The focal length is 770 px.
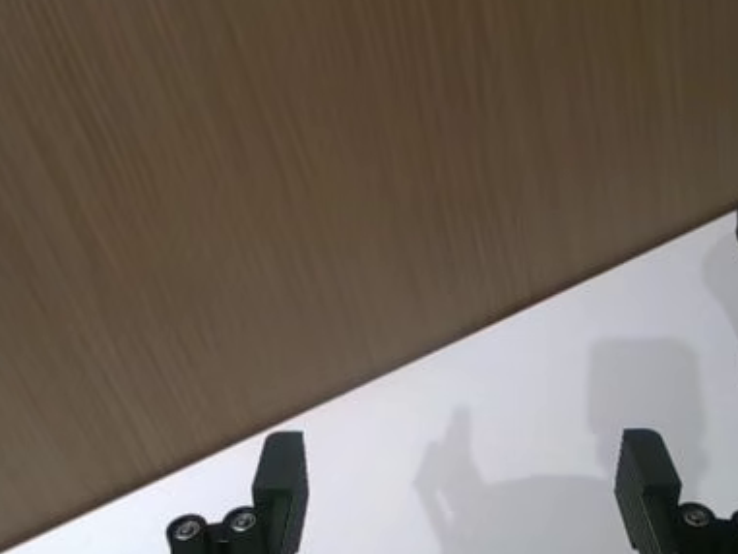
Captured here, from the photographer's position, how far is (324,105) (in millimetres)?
354

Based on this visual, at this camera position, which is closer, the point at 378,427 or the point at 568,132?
the point at 378,427

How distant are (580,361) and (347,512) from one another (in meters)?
0.140

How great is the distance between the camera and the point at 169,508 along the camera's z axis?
35.8 centimetres

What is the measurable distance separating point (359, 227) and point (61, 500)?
0.640 feet

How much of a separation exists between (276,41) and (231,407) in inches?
7.09

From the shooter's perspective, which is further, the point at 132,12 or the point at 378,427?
the point at 378,427

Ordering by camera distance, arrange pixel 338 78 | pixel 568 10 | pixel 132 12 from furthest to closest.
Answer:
pixel 568 10, pixel 338 78, pixel 132 12

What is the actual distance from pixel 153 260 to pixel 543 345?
200 mm

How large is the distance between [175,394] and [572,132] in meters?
0.250

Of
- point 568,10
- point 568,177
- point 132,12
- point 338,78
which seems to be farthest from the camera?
point 568,177

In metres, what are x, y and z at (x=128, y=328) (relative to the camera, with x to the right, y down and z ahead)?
(-0.109, 0.024, 0.357)

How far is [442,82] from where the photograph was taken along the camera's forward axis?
37.3 cm

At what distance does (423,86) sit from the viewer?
0.370 metres

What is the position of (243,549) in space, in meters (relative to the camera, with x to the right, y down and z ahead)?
(-0.025, 0.054, 0.153)

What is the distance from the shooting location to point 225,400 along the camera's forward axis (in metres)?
0.391

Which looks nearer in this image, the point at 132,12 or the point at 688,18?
the point at 132,12

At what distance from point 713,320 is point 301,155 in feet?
0.737

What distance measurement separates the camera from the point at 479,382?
38.6 cm

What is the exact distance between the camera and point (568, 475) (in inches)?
12.31

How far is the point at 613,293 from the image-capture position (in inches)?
16.81

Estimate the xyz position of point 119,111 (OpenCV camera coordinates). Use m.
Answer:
(-0.101, -0.067, 0.321)

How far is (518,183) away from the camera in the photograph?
412mm
